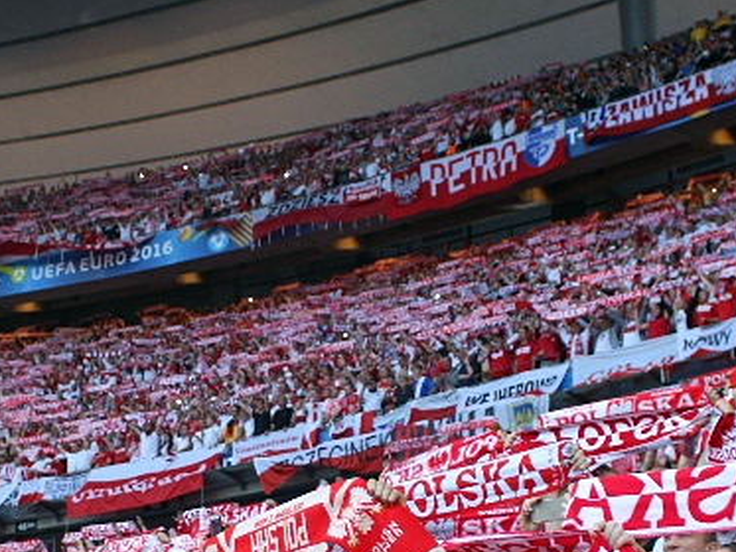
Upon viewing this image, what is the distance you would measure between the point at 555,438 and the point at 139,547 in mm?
2111

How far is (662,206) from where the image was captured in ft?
72.7

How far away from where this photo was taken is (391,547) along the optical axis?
12.2 ft

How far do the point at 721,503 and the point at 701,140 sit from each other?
1905cm

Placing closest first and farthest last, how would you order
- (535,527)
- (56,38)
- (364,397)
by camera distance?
(535,527) < (364,397) < (56,38)

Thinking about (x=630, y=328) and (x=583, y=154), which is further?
(x=583, y=154)

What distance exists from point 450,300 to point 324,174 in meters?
5.68

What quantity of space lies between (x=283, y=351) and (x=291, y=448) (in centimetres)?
483

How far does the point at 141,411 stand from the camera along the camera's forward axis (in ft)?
75.7

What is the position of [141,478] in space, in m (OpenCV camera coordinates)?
(-3.45, 3.07, 20.27)

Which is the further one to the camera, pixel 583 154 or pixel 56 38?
pixel 56 38

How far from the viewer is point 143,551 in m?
5.57

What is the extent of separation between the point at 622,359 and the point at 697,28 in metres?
9.43

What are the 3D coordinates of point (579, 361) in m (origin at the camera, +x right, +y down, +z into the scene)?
(2.45, 1.01, 15.78)

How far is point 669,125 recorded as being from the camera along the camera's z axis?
21.2m

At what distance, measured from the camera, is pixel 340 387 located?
764 inches

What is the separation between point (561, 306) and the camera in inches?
698

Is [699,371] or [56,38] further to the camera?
[56,38]

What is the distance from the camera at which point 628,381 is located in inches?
610

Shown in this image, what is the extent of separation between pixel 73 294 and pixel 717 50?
15110 millimetres

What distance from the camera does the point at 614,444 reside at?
722 cm

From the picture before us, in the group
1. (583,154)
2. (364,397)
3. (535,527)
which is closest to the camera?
(535,527)

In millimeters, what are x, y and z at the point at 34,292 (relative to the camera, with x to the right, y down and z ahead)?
(-7134, 361, 28716)
